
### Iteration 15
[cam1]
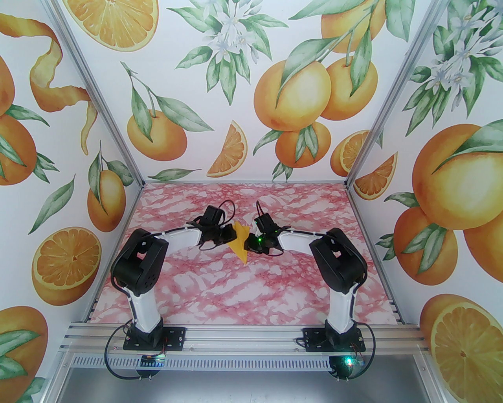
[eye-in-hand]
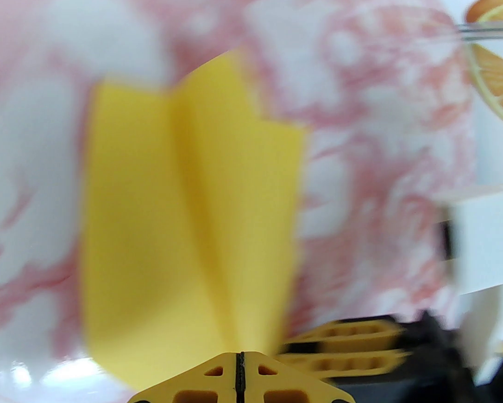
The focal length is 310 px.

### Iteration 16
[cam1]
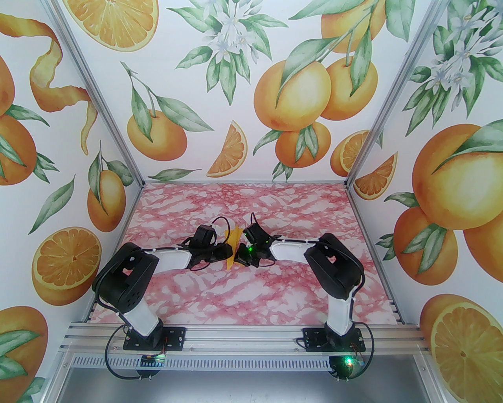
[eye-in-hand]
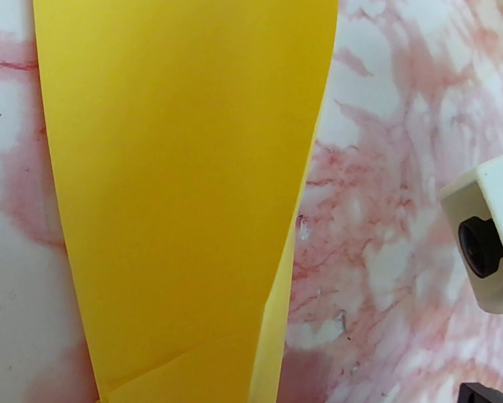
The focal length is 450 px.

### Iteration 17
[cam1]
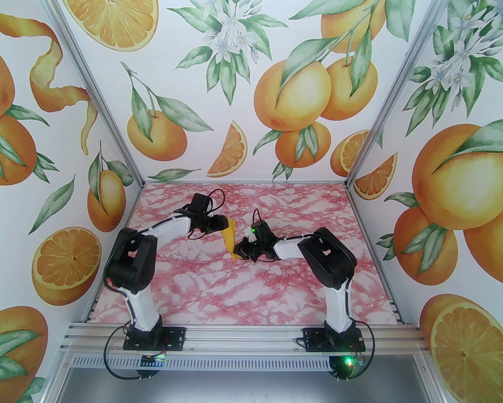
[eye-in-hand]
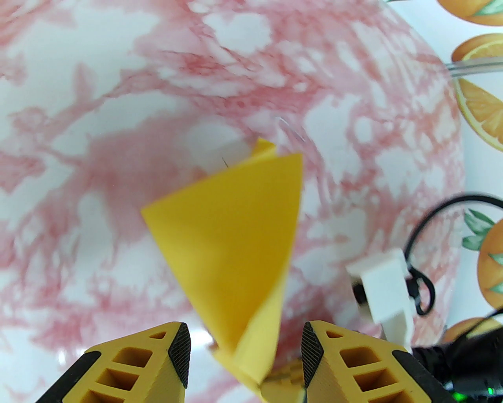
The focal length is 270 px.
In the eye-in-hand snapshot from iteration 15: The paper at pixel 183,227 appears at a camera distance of 0.114 metres.
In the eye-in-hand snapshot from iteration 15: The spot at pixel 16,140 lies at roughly 0.073 metres from the camera.
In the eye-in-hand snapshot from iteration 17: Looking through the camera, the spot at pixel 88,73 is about 0.108 metres away.
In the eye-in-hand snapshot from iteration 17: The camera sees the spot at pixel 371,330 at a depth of 0.250 metres.
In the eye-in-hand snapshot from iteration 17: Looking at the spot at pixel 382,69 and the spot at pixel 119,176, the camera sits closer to the spot at pixel 119,176.
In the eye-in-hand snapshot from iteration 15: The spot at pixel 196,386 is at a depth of 0.067 metres.
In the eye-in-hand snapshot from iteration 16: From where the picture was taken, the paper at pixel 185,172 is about 0.103 metres away.
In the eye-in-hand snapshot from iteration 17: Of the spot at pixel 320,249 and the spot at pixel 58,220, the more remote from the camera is the spot at pixel 320,249.
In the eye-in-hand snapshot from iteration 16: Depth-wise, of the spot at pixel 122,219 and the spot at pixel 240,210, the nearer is the spot at pixel 122,219.
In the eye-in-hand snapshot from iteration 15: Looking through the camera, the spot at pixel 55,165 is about 0.083 metres away.
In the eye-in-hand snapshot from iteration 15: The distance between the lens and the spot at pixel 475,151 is 0.473 metres.
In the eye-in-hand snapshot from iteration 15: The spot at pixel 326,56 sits 0.158 metres from the camera.
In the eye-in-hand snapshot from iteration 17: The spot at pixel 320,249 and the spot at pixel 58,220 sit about 0.175 metres from each other.
